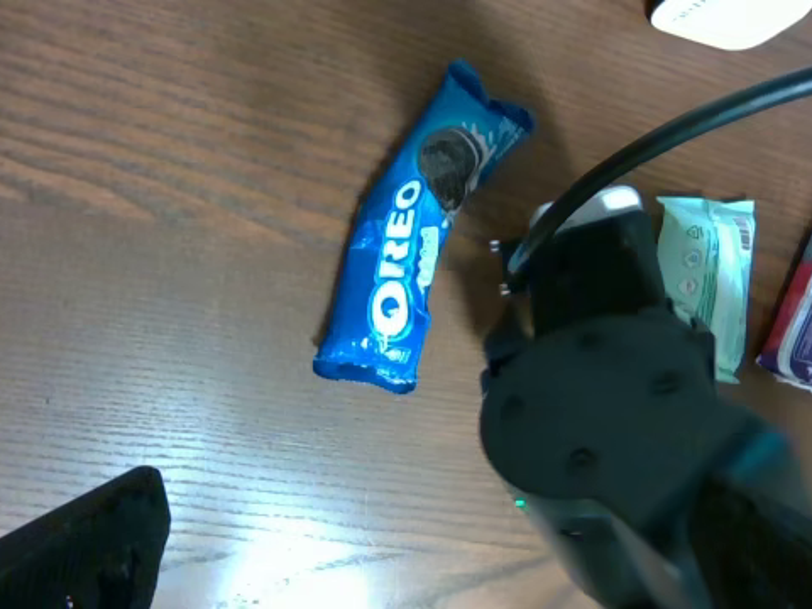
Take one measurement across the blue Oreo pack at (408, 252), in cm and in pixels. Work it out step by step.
True size ≈ 18.3 cm
Endpoints: (350, 379), (483, 89)
Size in pixels = sqrt((483 - 350)^2 + (379 - 89)^2) = 319 px
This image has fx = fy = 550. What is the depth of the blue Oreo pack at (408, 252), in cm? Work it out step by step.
Distance = focal length * true size / size in pixels = 550 * 18.3 / 319 = 31.6 cm
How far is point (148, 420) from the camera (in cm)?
29.9
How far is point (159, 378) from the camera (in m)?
0.298
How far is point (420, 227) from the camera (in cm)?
29.4
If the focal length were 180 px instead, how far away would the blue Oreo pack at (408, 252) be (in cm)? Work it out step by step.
Distance = focal length * true size / size in pixels = 180 * 18.3 / 319 = 10.3 cm
